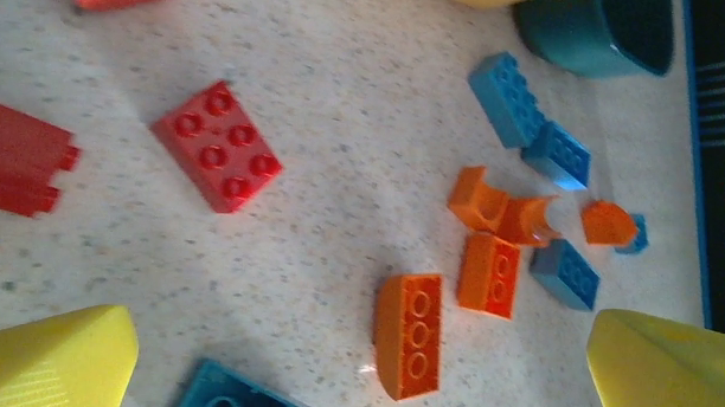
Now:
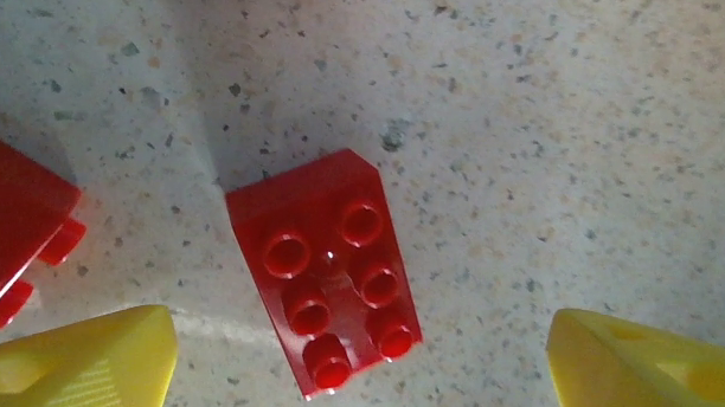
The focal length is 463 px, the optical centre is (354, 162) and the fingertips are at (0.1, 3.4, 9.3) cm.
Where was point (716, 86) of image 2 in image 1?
[392, 19]
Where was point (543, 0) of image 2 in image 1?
out of view
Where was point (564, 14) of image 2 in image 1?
out of view
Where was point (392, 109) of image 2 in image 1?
[221, 64]
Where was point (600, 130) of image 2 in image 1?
[339, 53]
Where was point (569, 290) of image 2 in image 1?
[368, 147]
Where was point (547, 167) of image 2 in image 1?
[320, 78]
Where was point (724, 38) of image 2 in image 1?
out of view
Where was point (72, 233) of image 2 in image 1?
[73, 157]
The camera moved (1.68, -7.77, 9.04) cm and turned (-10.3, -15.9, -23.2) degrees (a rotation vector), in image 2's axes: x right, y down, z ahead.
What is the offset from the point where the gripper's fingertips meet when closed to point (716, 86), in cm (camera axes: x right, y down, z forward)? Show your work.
In image 1: (392, 19)
Lens distortion: small
With the camera's turn undone = (392, 19) rotated by (10.3, 15.9, 23.2) degrees = (616, -34)
Parallax in y = -34 − 86 = -120 px
Pixels from centre = -34 − 162 = -196 px
Depth = (focal length × move down − pixels from centre × move ahead) ÷ parallax = (463 × (-7.77) − (-196) × 9.04) ÷ (-120) = (-3597.51 − (-1771.84)) ÷ (-120) = -1825.67 ÷ (-120) = 15.2 cm
Right of the camera ≈ 12.1 cm
Down from the camera ≈ -2.5 cm
From the fingertips = (right, down, depth) − fingertips = (12.1, -2.5, 15.2) − (0.1, 3.4, 9.3) = (12.0, -5.9, 5.9) cm
Between the fingers? no
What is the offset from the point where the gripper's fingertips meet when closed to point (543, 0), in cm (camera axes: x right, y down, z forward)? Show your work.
In image 1: out of view, so can't triangulate
Depth ≈ 12.0 cm
Right of the camera = (x − centre x) × depth ÷ focal length = (543 − 354) × 12.0 ÷ 463 = 4.9 cm
Down from the camera = (y − centre y) × depth ÷ focal length = (0 − 162) × 12.0 ÷ 463 = -4.2 cm
From the fingertips = (right, down, depth) − fingertips = (4.9, -4.2, 12.0) − (0.1, 3.4, 9.3) = (4.8, -7.6, 2.7) cm
Between the fingers? no
